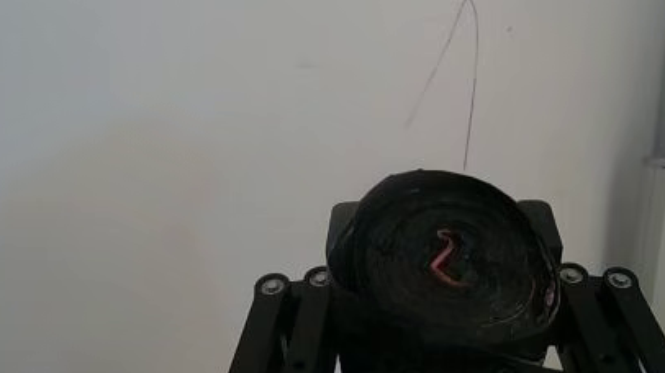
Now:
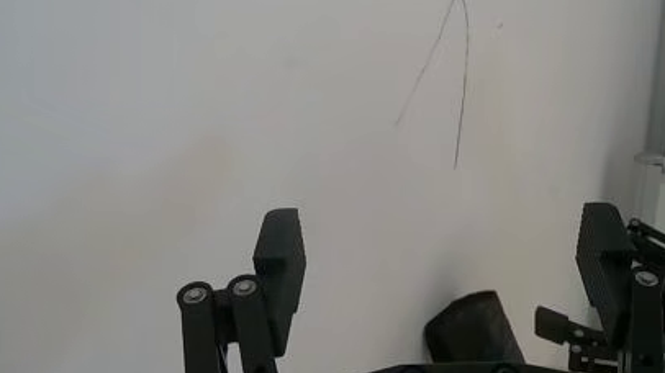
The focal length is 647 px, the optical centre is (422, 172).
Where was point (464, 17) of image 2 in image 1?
[474, 20]
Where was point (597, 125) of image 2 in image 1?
[605, 127]
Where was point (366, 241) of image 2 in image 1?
hidden
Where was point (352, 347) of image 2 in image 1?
hidden
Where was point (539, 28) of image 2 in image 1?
[548, 31]
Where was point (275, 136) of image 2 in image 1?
[290, 135]
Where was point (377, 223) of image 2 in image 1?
hidden
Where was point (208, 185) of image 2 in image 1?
[226, 182]
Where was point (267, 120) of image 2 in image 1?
[283, 119]
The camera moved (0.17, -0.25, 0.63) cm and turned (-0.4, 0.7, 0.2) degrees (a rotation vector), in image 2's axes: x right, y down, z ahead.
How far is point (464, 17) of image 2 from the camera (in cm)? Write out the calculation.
Match in image 1: (474, 20)
Lens distortion: small
Corrected for the turn = (474, 20) rotated by (0.4, -0.7, -0.2) degrees = (466, 15)
Shift in x = 466 - 464 = 2 px, too small to triangulate
Depth by eye: about 42.0 cm
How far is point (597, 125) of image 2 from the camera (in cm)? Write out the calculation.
Match in image 1: (605, 127)
Lens distortion: small
Corrected for the turn = (605, 127) rotated by (0.4, -0.7, -0.2) degrees = (596, 122)
Shift in y = 122 - 125 = -3 px, too small to triangulate
Depth by eye: about 74.4 cm
